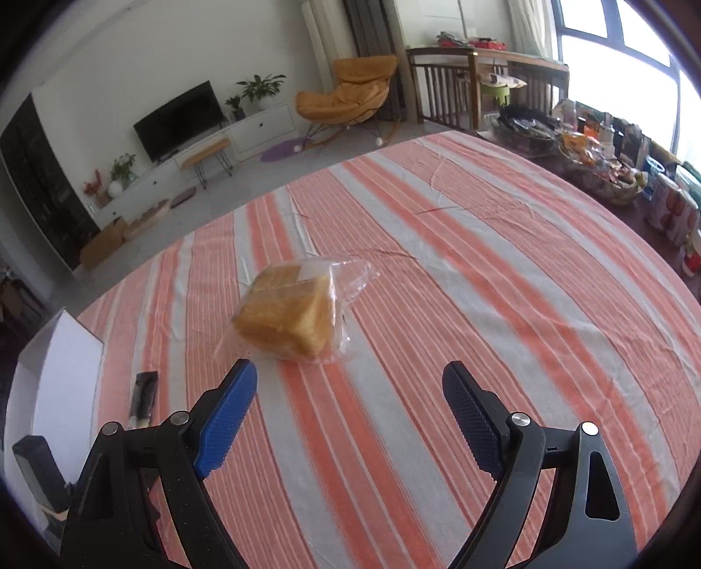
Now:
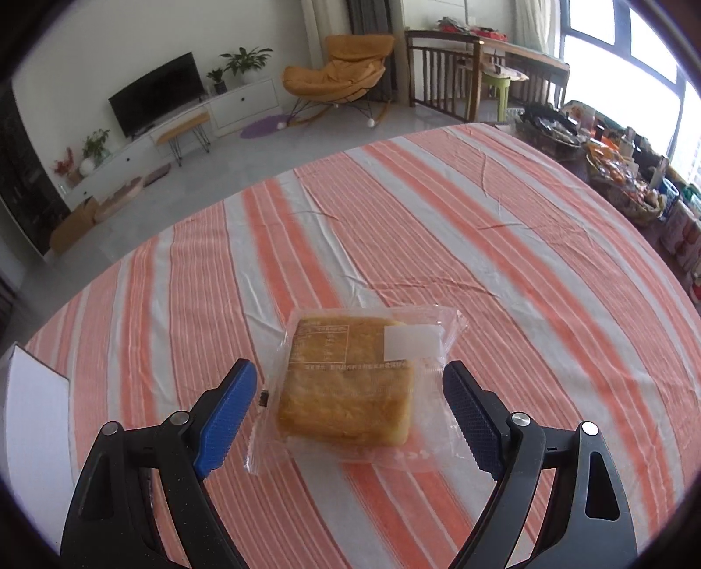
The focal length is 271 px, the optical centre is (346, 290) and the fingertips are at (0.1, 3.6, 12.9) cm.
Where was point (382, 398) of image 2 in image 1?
[292, 302]
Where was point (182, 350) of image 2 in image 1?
[194, 308]
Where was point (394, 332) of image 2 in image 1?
[308, 268]
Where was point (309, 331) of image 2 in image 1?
[264, 274]
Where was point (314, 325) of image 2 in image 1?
[267, 271]
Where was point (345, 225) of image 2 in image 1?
[313, 220]
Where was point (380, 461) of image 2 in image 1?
[301, 358]
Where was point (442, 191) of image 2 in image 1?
[393, 189]
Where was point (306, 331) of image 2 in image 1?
[262, 275]
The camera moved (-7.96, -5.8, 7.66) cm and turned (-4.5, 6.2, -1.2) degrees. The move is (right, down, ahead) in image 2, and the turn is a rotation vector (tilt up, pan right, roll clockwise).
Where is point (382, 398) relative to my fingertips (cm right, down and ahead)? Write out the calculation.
Same point in image 1: (292, 302)
Lens distortion: small
Corrected for the turn = (292, 302) rotated by (4.5, -6.2, 1.2) degrees = (261, 279)
Parallax in x = 261 - 382 = -121 px
Pixels from centre = 261 - 346 = -85 px
Depth = (focal length · move right - pixels from centre · move ahead) / parallax = (271 · (-7.96) - (-85) · 7.66) / (-121) = (-2157.16 - (-651.1)) / (-121) = -1506.06 / (-121) = 12.4 cm
Right of the camera ≈ 1.8 cm
Down from the camera ≈ 5.3 cm
Offset = (right, down, depth) - fingertips = (1.8, 5.3, 12.4) - (0.1, 3.6, 12.9) = (1.7, 1.7, -0.5) cm
If I closed now, would that point be between the fingertips? maybe
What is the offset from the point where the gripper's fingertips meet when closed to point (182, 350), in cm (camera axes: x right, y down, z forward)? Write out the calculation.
Same point in image 1: (194, 308)
Lens distortion: too large to triangulate
Estimated depth ≈ 20.5 cm
Right of the camera ≈ -14.6 cm
Down from the camera ≈ 5.4 cm
Offset = (right, down, depth) - fingertips = (-14.6, 5.4, 20.5) - (0.1, 3.6, 12.9) = (-14.7, 1.8, 7.6) cm
If I closed now, would that point be between the fingertips? no
